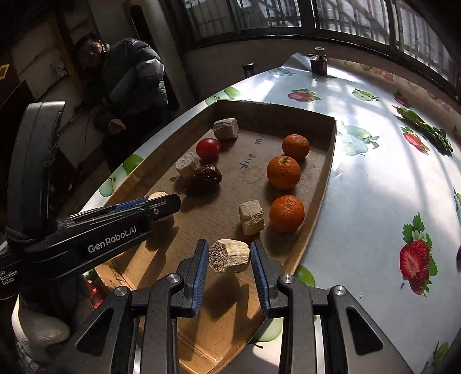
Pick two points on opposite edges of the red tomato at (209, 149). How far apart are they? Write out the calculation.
Real span ≈ 3.1 cm
Edge pixels: (200, 140), (217, 157)
Span in the image = √((217 - 200)² + (157 - 140)²) = 24 px
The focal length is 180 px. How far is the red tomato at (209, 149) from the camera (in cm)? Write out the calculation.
Distance = focal length × real span / span in the image = 180 × 3.1 / 24 = 23.2 cm
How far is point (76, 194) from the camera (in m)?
1.16
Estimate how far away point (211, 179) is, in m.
0.18
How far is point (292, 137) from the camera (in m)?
0.19
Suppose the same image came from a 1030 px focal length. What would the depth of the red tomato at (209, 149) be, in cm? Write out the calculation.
Distance = focal length × real span / span in the image = 1030 × 3.1 / 24 = 133.0 cm
